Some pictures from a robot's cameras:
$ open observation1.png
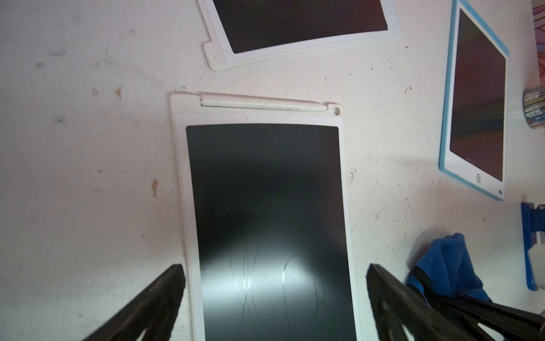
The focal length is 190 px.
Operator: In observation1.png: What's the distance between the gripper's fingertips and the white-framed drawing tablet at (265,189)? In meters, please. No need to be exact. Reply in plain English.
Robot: 0.07 metres away.
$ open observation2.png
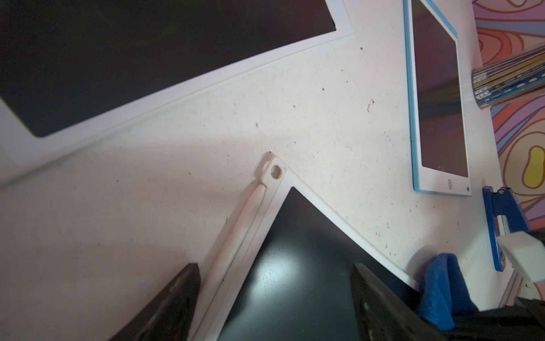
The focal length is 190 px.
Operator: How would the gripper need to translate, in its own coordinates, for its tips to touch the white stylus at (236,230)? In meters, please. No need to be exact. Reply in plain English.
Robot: Head 0.02 metres to the left, 0.01 metres up and 0.02 metres forward.
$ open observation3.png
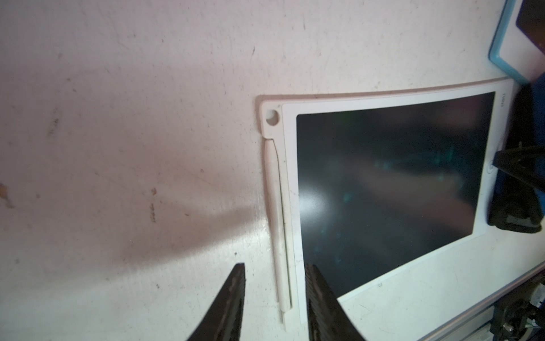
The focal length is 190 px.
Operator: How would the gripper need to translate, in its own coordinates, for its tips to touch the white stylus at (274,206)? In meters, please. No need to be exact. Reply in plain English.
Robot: 0.00 metres to the right, 0.01 metres up and 0.04 metres forward from the fingertips.
